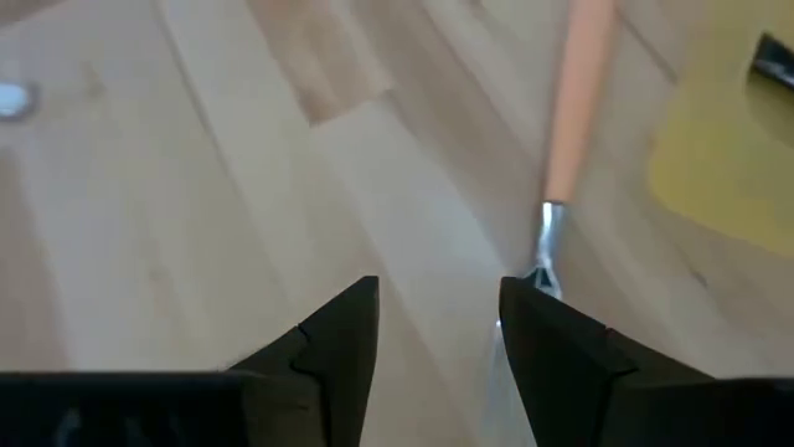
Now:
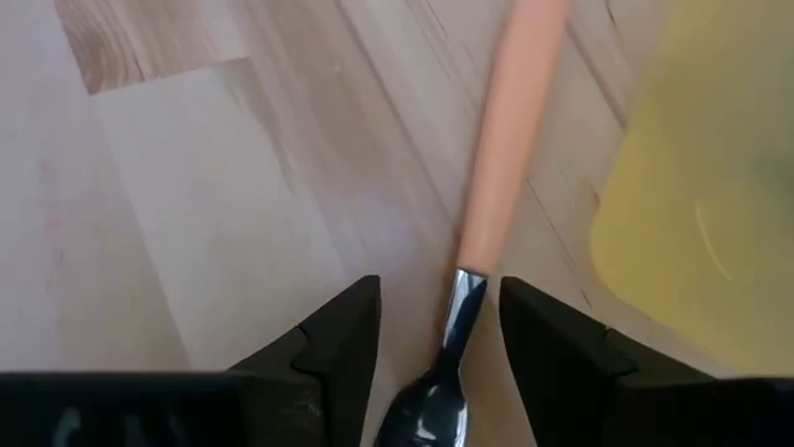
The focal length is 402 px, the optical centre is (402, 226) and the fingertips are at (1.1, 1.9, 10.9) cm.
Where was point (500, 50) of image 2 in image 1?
[561, 46]
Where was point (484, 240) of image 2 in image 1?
[560, 178]
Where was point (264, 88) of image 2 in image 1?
[405, 106]
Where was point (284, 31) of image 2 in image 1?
[411, 67]
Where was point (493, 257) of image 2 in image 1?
[569, 191]
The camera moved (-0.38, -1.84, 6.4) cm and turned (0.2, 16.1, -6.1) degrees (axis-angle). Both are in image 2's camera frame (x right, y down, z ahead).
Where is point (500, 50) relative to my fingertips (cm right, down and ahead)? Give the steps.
In image 1: (561, 46)
Lens distortion: small
Without the rotation = (561, 46) rotated by (-0.2, -16.1, 6.1) degrees = (457, 71)
Parallax in x = 457 - 500 = -43 px
Pixels from centre = 457 - 402 = 55 px
Depth = (focal length * move right - pixels from centre * move ahead) / parallax = (402 * (-0.38) - 55 * 6.4) / (-43) = (-152.76 - 352) / (-43) = -504.76 / (-43) = 11.7 cm
Right of the camera = (x - centre x) * depth / focal length = (500 - 402) * 11.7 / 402 = 2.9 cm
Down from the camera = (y - centre y) * depth / focal length = (50 - 226) * 11.7 / 402 = -5.1 cm
Offset = (right, down, depth) - fingertips = (2.9, -5.1, 11.7) - (1.1, 1.9, 10.9) = (1.8, -7.0, 0.8) cm
Is that point where the fingertips would close? no
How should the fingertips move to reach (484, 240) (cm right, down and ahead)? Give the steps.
In image 1: (560, 178)
Lens distortion: small
Without the rotation = (560, 178) rotated by (-0.2, -16.1, 6.1) degrees = (444, 193)
Parallax in y = 193 - 240 = -47 px
Pixels from centre = 193 - 226 = -33 px
Depth = (focal length * move down - pixels from centre * move ahead) / parallax = (402 * (-1.84) - (-33) * 6.4) / (-47) = (-739.68 - (-211.2)) / (-47) = -528.48 / (-47) = 11.2 cm
Right of the camera = (x - centre x) * depth / focal length = (484 - 402) * 11.2 / 402 = 2.3 cm
Down from the camera = (y - centre y) * depth / focal length = (240 - 226) * 11.2 / 402 = 0.4 cm
Offset = (right, down, depth) - fingertips = (2.3, 0.4, 11.2) - (1.1, 1.9, 10.9) = (1.2, -1.5, 0.3) cm
Is that point where the fingertips would close? maybe
